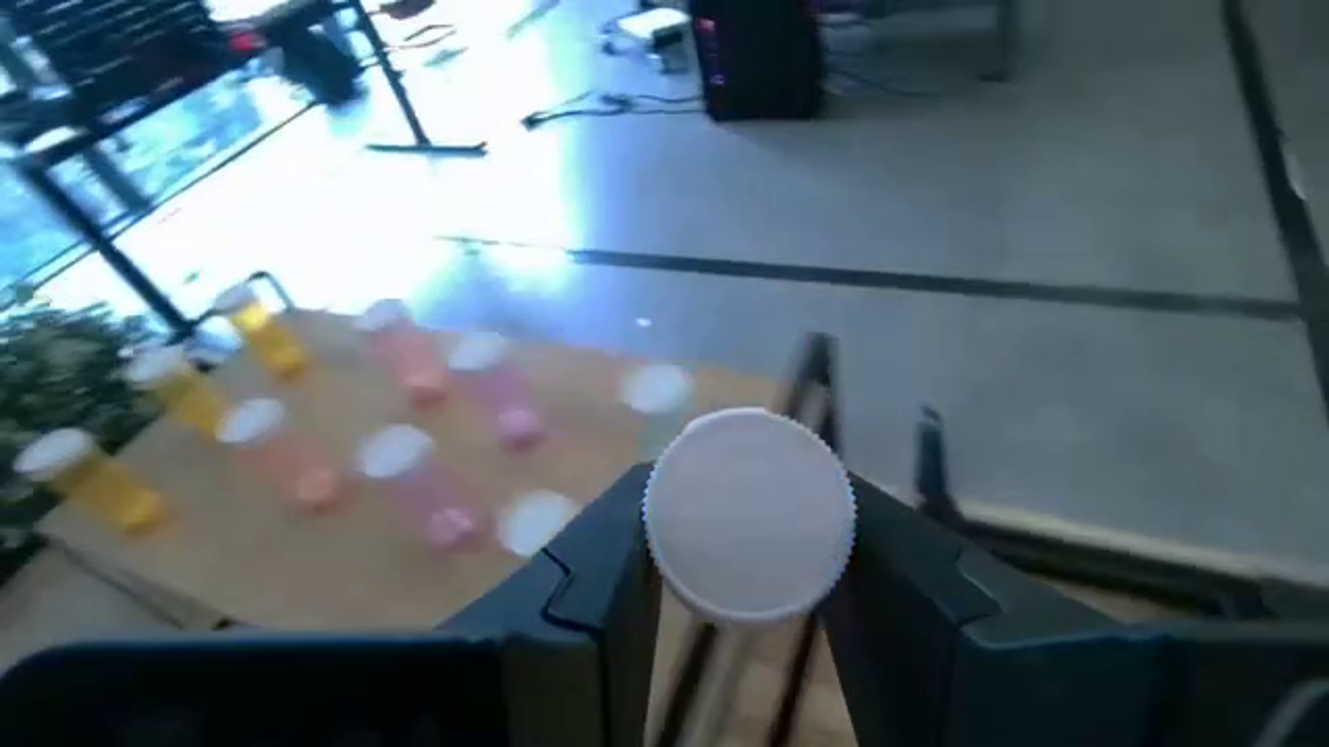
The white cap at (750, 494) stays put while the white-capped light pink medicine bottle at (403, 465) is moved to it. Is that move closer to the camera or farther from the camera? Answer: closer
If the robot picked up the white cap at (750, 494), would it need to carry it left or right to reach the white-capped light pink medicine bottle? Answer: left
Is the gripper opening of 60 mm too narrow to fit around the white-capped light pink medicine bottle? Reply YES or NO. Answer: NO
